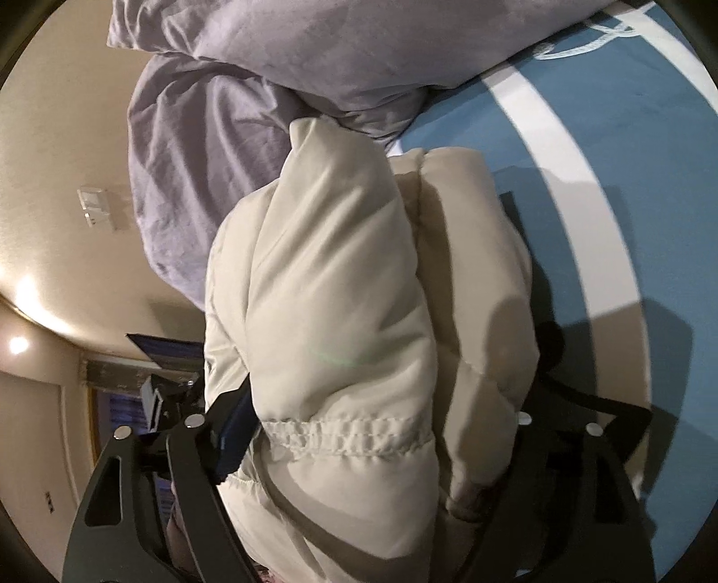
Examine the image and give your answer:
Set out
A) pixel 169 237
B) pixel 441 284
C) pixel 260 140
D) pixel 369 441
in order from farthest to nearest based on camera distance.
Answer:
pixel 169 237 > pixel 260 140 > pixel 441 284 > pixel 369 441

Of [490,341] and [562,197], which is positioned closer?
[490,341]

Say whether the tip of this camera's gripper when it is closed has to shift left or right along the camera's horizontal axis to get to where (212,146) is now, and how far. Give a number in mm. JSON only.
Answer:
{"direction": "left", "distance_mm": 170}

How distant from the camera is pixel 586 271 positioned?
0.096 metres

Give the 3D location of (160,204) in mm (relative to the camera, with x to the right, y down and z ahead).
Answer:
(-279, -124, 302)

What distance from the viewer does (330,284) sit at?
0.068 meters

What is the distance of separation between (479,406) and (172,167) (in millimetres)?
376

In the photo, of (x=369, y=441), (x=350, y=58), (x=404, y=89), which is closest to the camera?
(x=369, y=441)

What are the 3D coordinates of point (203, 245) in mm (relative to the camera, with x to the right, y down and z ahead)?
(-234, -71, 367)

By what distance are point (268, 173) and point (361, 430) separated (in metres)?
0.288

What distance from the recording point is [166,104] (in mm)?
201

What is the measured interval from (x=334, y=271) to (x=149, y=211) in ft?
1.381

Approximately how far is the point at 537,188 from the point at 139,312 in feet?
4.522

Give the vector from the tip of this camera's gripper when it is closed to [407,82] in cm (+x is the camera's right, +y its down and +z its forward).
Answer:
(3.9, -20.5, 4.2)

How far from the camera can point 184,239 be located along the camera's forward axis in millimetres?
364

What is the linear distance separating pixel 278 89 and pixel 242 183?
0.395ft

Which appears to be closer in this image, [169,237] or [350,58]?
[350,58]

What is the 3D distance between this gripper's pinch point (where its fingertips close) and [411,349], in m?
0.065

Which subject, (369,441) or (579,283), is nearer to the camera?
(369,441)

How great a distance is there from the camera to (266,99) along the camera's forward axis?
206 mm

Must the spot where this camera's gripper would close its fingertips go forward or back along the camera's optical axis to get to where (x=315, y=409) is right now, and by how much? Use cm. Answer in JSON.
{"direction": "back", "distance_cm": 5.8}

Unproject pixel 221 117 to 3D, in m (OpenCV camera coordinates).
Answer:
(-0.149, -0.191, 0.228)

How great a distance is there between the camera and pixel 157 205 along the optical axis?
30.4 cm

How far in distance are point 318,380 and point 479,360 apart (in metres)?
0.047

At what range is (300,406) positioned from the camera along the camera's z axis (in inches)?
2.77

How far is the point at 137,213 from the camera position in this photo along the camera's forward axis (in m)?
0.329

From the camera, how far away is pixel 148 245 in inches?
15.75
